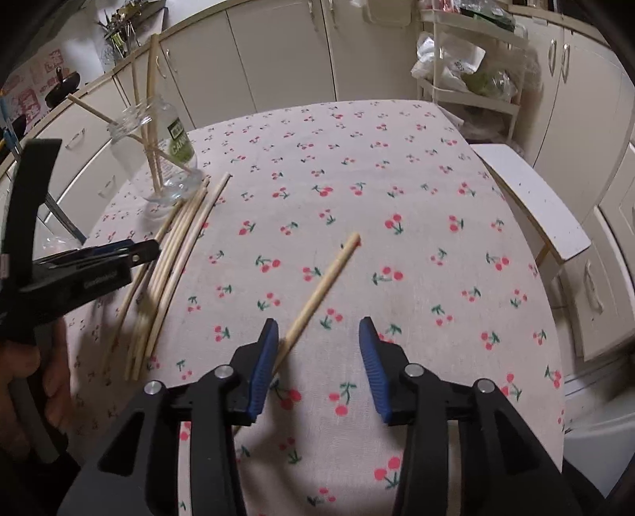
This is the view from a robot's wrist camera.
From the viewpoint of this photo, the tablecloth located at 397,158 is 20.4 cm away.
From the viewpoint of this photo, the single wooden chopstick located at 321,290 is 14.4 cm away.
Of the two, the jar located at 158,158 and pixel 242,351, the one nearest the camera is pixel 242,351.
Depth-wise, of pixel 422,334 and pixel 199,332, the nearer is pixel 422,334.
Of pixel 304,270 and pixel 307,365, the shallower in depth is pixel 307,365.
